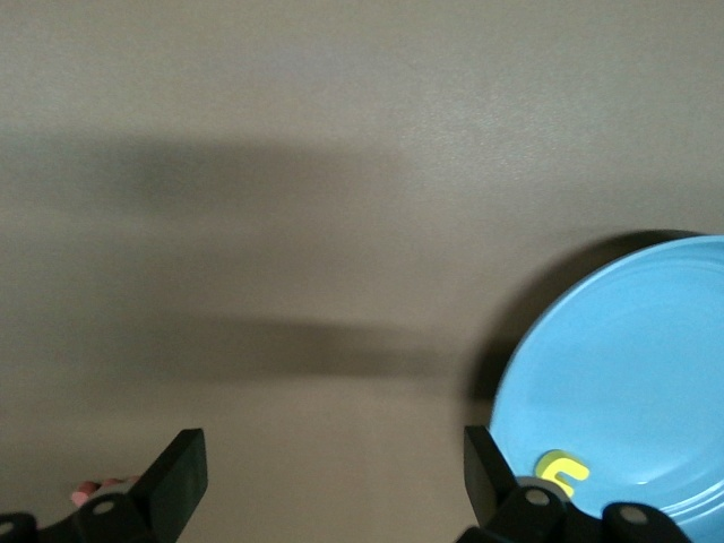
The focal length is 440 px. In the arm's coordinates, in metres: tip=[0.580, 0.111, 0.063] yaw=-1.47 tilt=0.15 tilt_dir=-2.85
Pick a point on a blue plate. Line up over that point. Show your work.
Blue plate: pixel (609, 401)
Where the gripper would land: (338, 354)
Offset right in the image ≈ 0.149 m
Offset up in the image ≈ -0.032 m
Image right, in the arm's axes = (cos(yaw), sin(yaw)) = (cos(-1.47), sin(-1.47)) = (0.101, -0.995)
Image up, in the arm's axes = (-sin(yaw), cos(yaw)) = (0.995, 0.101)
Move = offset right × image right + offset up × image up = 0.149 × (0.101, -0.995) + (-0.032) × (0.995, 0.101) = (-0.017, -0.151) m
Target = tip + move = (0.580, 0.111) + (-0.017, -0.151) = (0.563, -0.040) m
Length of the move = √((-0.017)² + (-0.151)²) = 0.152 m
Lined up before moving (within 0.02 m)? 0.152 ≥ 0.02, so no
